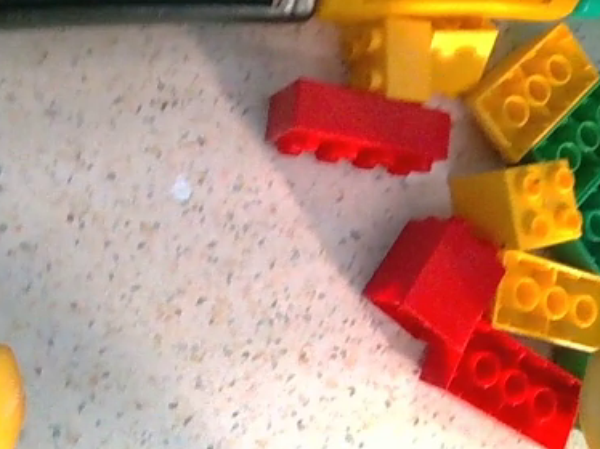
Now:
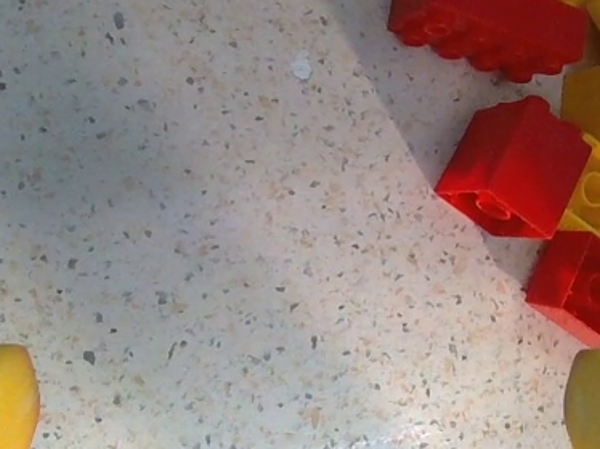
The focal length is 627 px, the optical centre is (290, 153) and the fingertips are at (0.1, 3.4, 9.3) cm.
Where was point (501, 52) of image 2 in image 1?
[371, 159]
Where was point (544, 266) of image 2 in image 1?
[435, 348]
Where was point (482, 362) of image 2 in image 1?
[379, 447]
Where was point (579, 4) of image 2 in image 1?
[456, 100]
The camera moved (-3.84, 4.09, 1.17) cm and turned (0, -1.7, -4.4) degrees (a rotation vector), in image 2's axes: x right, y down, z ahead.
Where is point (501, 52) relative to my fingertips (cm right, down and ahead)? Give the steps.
Same point in image 1: (371, 159)
Lens distortion: small
Without the rotation = (371, 159) rotated by (0, 1.7, 4.4) degrees = (389, 166)
Shift in y = 166 - 52 = 114 px
Pixels from centre = 166 - 153 = 13 px
Depth = (focal length * move down - pixels from centre * move ahead) / shift = (627 * 4.09 - 13 * 1.17) / 114 = (2564.43 - 15.21) / 114 = 2549.22 / 114 = 22.4 cm
Right of the camera = (x - centre x) * depth / focal length = (501 - 290) * 22.4 / 627 = 7.5 cm
Down from the camera = (y - centre y) * depth / focal length = (52 - 153) * 22.4 / 627 = -3.6 cm
From the fingertips = (right, down, depth) - fingertips = (7.5, -3.6, 22.4) - (0.1, 3.4, 9.3) = (7.4, -7.0, 13.1) cm
Is that point where the fingertips would close? no
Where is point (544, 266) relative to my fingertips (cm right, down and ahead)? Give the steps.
Same point in image 1: (435, 348)
Lens distortion: small
Without the rotation = (435, 348) rotated by (0, 1.7, 4.4) degrees = (439, 361)
Shift in x = 439 - 544 = -105 px
Pixels from centre = 439 - 290 = 149 px
Depth = (focal length * move right - pixels from centre * move ahead) / shift = (627 * (-3.84) - 149 * 1.17) / (-105) = (-2407.68 - 174.33) / (-105) = -2582.01 / (-105) = 24.6 cm
Right of the camera = (x - centre x) * depth / focal length = (544 - 290) * 24.6 / 627 = 10.0 cm
Down from the camera = (y - centre y) * depth / focal length = (266 - 153) * 24.6 / 627 = 4.4 cm
From the fingertips = (right, down, depth) - fingertips = (10.0, 4.4, 24.6) - (0.1, 3.4, 9.3) = (9.9, 1.0, 15.3) cm
Is that point where the fingertips would close? no
